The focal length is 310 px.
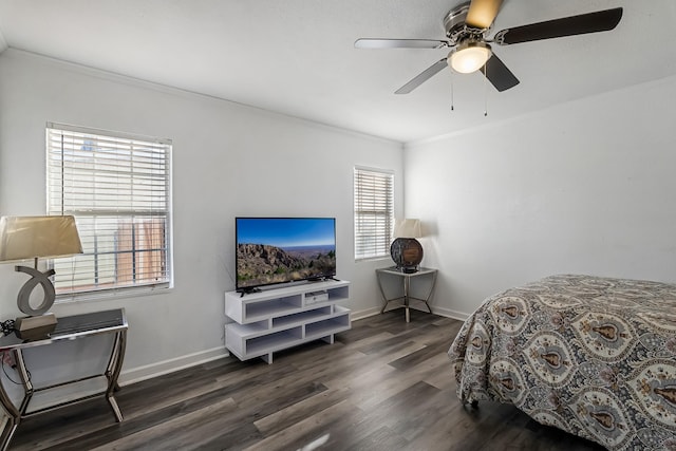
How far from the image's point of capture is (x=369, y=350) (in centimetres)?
320

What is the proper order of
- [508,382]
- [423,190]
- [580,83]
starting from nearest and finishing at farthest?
1. [508,382]
2. [580,83]
3. [423,190]

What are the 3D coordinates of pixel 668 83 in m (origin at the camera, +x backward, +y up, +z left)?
(-2.68, 1.22, -2.84)

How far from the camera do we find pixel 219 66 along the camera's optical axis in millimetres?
2406

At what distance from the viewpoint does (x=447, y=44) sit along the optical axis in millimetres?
1884

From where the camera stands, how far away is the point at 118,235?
2.56 m

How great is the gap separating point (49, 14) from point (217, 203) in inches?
65.5

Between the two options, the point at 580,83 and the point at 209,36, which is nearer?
the point at 209,36

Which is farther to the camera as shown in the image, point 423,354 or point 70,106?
point 423,354

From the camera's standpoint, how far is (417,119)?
146 inches

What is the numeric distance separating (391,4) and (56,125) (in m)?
2.49

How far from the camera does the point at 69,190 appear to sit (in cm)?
236

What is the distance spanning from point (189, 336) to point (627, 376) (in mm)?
3132

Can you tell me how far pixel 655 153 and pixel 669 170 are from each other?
0.18 meters

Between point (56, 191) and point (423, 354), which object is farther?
point (423, 354)

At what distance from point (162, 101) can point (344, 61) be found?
1.65 m

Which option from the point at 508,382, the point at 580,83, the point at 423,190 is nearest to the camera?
the point at 508,382

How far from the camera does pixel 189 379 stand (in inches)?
103

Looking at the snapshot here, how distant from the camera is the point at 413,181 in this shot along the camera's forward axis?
4.77m

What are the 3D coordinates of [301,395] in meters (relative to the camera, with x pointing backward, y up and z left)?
(-2.36, -1.29, 0.28)

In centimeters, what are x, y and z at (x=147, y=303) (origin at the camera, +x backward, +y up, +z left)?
(-264, -66, 162)

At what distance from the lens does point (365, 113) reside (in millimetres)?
3500

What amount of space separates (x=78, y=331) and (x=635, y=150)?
4.68 metres
